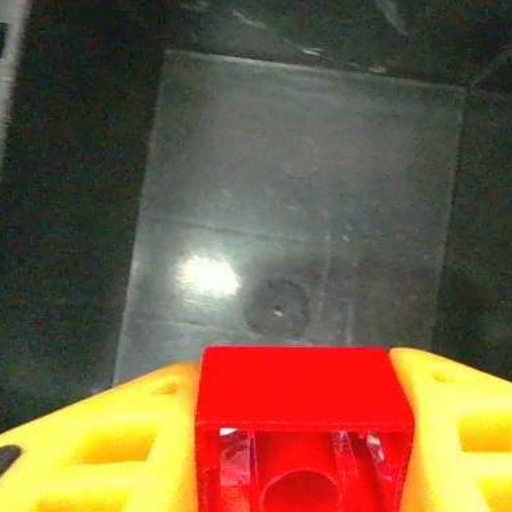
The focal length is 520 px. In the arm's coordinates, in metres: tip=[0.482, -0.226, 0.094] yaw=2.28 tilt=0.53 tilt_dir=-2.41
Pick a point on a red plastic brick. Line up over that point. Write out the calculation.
Red plastic brick: at (304, 428)
Going straight down, the gripper lands at: (299, 382)
Error right in the image ≈ 0.001 m
Error up in the image ≈ 0.001 m
Image right, in the arm's axes = (cos(yaw), sin(yaw)) = (cos(2.28), sin(2.28)) = (-0.651, 0.759)
Image up, in the arm's axes = (-sin(yaw), cos(yaw)) = (-0.759, -0.651)
Move = error right × image right + error up × image up = 0.001 × (-0.651, 0.759) + 0.001 × (-0.759, -0.651) = (-0.001, 0.000) m
New position = tip + move = (0.482, -0.226) + (-0.001, 0.000) = (0.481, -0.226) m
Length of the move = √((-0.001)² + 0.000²) = 0.001 m
Already lined up (within 0.02 m)? 0.001 < 0.02, so yes
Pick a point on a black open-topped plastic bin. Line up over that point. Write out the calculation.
Black open-topped plastic bin: at (256, 131)
Going straight down, the gripper lands at: (299, 382)
Error right in the image ≈ -0.014 m
Error up in the image ≈ 0.059 m
Image right, in the arm's axes = (cos(yaw), sin(yaw)) = (cos(2.28), sin(2.28)) = (-0.651, 0.759)
Image up, in the arm's axes = (-sin(yaw), cos(yaw)) = (-0.759, -0.651)
Move = error right × image right + error up × image up = -0.014 × (-0.651, 0.759) + 0.059 × (-0.759, -0.651) = (-0.036, -0.049) m
New position = tip + move = (0.482, -0.226) + (-0.036, -0.049) = (0.446, -0.275) m
Length of the move = √((-0.036)² + (-0.049)²) = 0.061 m
Already lined up (within 0.02 m)? 0.061 ≥ 0.02, so no
